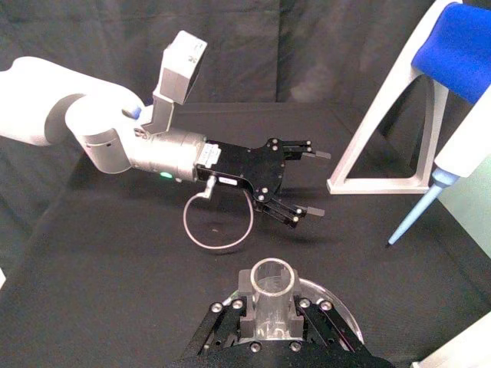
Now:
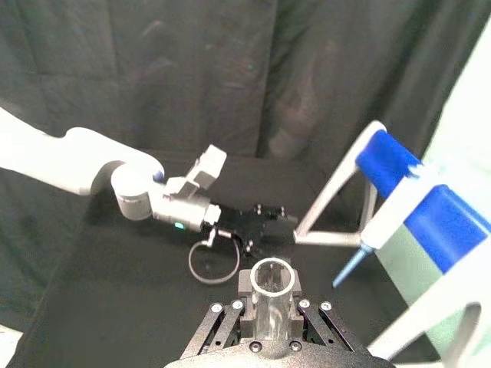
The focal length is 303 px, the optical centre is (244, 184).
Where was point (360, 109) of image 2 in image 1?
[408, 20]
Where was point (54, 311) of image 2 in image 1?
[17, 294]
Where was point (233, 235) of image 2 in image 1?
[241, 183]
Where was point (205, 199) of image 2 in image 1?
[196, 136]
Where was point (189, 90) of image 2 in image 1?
[185, 21]
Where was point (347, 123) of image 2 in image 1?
[389, 42]
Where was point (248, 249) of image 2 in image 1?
[261, 198]
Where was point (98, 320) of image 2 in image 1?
[70, 303]
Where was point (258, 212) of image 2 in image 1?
[274, 148]
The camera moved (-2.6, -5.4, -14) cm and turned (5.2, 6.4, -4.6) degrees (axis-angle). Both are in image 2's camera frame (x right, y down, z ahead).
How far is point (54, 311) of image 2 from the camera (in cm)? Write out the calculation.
In image 1: (17, 294)
Lens distortion: small
With the camera's turn undone = (17, 294) rotated by (-5.2, -6.4, 4.6) degrees = (-62, 317)
Disparity in x = -62 - 54 = -116 px
Pixels from centre = -62 - 244 = -306 px
Depth = (focal length · move right - pixels from centre · move ahead) / disparity = (303 · (-2.6) - (-306) · (-14)) / (-116) = (-787.8 - 4284) / (-116) = -5071.8 / (-116) = 43.7 cm
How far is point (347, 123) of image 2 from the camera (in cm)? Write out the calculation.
In image 1: (389, 42)
Lens distortion: small
With the camera's turn undone = (389, 42) rotated by (-5.2, -6.4, 4.6) degrees = (354, 89)
Disparity in y = 89 - 123 = -34 px
Pixels from centre = 89 - 184 = -95 px
Depth = (focal length · move down - pixels from centre · move ahead) / disparity = (303 · (-5.4) - (-95) · (-14)) / (-34) = (-1636.2 - 1330) / (-34) = -2966.2 / (-34) = 87.2 cm
